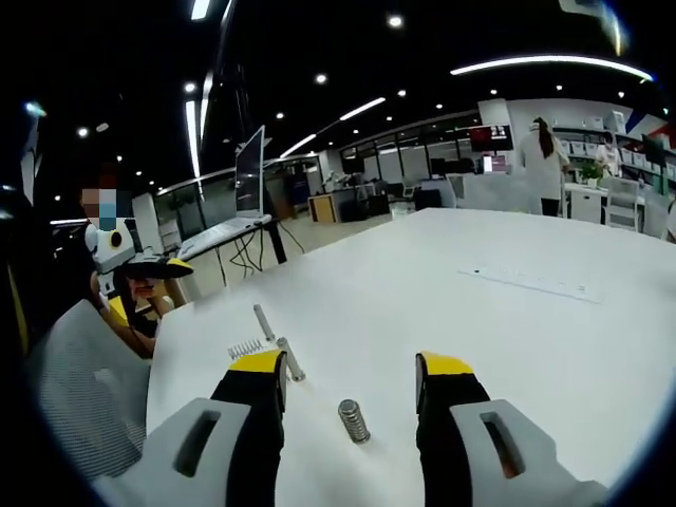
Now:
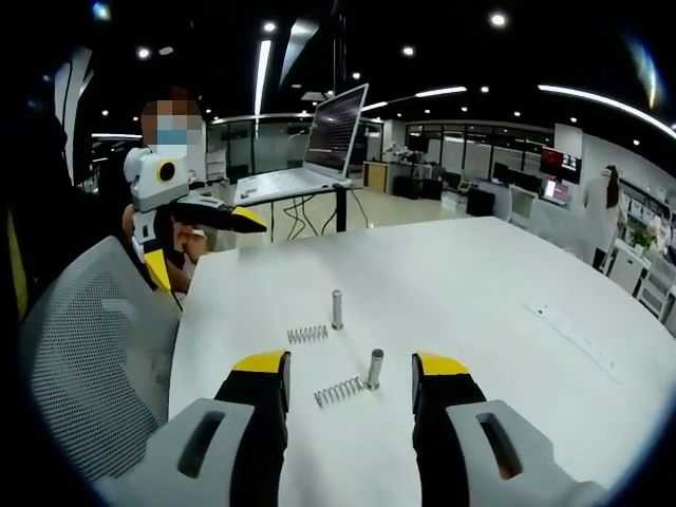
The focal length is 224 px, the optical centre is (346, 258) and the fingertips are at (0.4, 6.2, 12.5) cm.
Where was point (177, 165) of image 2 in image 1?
[123, 233]
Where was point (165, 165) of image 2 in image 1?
[114, 234]
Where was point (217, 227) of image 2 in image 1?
[160, 278]
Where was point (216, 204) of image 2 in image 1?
[155, 259]
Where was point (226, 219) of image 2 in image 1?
[165, 270]
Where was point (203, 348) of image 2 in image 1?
[172, 388]
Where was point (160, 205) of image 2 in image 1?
[115, 267]
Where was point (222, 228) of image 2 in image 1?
[164, 278]
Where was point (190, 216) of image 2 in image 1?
[139, 273]
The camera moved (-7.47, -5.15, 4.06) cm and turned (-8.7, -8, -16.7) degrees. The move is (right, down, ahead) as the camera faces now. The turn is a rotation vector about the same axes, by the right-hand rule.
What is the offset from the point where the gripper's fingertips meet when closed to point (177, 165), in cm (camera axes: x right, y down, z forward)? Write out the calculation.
In image 1: (123, 233)
Lens distortion: too large to triangulate
Depth ≈ 18.7 cm
Right of the camera ≈ -19.5 cm
Down from the camera ≈ -10.7 cm
From the fingertips = (right, down, depth) - fingertips = (-19.5, -10.7, 18.7) - (0.4, 6.2, 12.5) = (-19.9, -16.9, 6.2) cm
Is that point where the fingertips would close? no
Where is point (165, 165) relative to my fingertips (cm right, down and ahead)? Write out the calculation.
In image 1: (114, 234)
Lens distortion: too large to triangulate
Depth ≈ 16.7 cm
Right of the camera ≈ -19.7 cm
Down from the camera ≈ -10.1 cm
From the fingertips = (right, down, depth) - fingertips = (-19.7, -10.1, 16.7) - (0.4, 6.2, 12.5) = (-20.1, -16.3, 4.2) cm
Is that point where the fingertips would close? no
